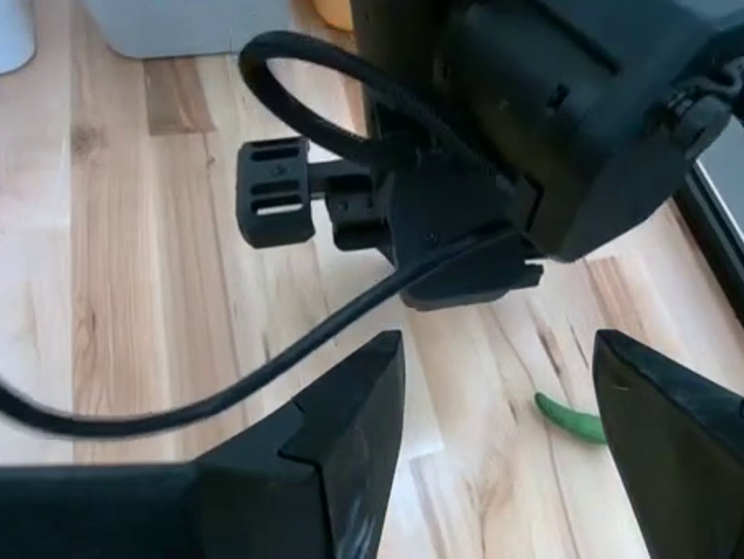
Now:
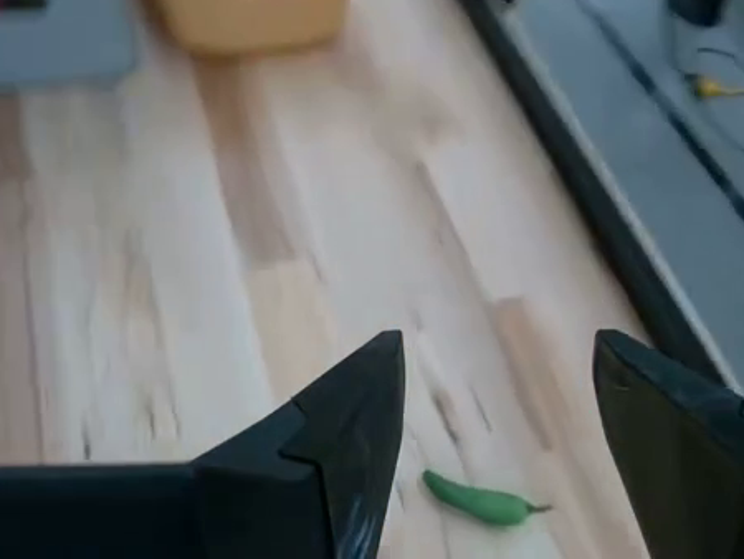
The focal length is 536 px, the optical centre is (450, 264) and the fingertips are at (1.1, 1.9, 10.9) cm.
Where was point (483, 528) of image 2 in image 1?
[582, 445]
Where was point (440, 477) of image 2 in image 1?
[548, 399]
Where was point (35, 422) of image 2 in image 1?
[230, 340]
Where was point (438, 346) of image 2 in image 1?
[546, 295]
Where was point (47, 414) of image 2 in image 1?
[238, 333]
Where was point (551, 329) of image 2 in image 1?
[638, 281]
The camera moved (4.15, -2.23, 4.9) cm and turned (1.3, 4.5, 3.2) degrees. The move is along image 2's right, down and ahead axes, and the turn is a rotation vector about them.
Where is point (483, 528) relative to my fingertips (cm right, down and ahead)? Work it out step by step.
Match in image 1: (582, 445)
Lens distortion: small
Without the rotation = (582, 445) rotated by (-1.3, -4.5, -3.2) degrees = (549, 449)
Parallax in y = 449 - 528 = -79 px
Pixels from centre = 449 - 264 = 185 px
Depth = (focal length * move down - pixels from centre * move ahead) / parallax = (536 * (-2.23) - 185 * 4.9) / (-79) = (-1195.28 - 906.5) / (-79) = -2101.78 / (-79) = 26.6 cm
Right of the camera: about 1.6 cm
Down from the camera: about 13.3 cm
From the fingertips = (right, down, depth) - fingertips = (1.6, 13.3, 26.6) - (1.1, 1.9, 10.9) = (0.5, 11.4, 15.7) cm
If I closed now, would that point be between the fingertips? no
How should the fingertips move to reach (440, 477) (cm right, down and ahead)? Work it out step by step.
Match in image 1: (548, 399)
Lens distortion: small
Without the rotation = (548, 399) rotated by (-1.3, -4.5, -3.2) degrees = (513, 406)
Parallax in x = 513 - 440 = 73 px
Pixels from centre = 513 - 450 = 63 px
Depth = (focal length * move right - pixels from centre * move ahead) / parallax = (536 * 4.15 - 63 * 4.9) / 73 = (2224.4 - 308.7) / 73 = 1915.7 / 73 = 26.2 cm
Right of the camera = (x - centre x) * depth / focal length = (440 - 450) * 26.2 / 536 = -0.5 cm
Down from the camera = (y - centre y) * depth / focal length = (477 - 264) * 26.2 / 536 = 10.4 cm
From the fingertips = (right, down, depth) - fingertips = (-0.5, 10.4, 26.2) - (1.1, 1.9, 10.9) = (-1.6, 8.5, 15.3) cm
If I closed now, would that point be between the fingertips? no
